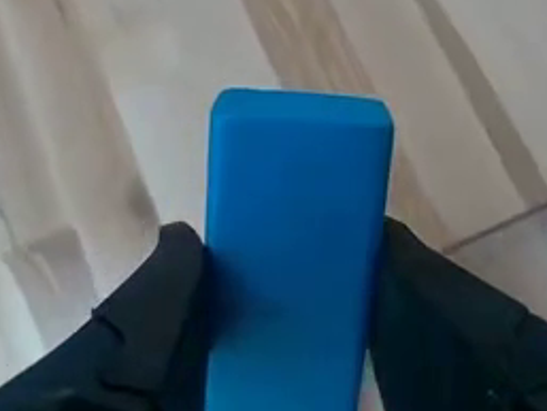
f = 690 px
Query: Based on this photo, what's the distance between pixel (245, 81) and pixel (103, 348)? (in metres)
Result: It's about 0.317 m.
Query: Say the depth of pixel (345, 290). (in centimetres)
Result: Depth: 9.9 cm.
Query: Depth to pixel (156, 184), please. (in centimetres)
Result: Around 36.4 cm.
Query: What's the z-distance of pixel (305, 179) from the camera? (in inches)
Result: Depth: 3.7 in.
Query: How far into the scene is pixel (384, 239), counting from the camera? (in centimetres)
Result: Estimated at 10.0 cm.
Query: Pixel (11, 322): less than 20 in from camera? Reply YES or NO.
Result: YES.
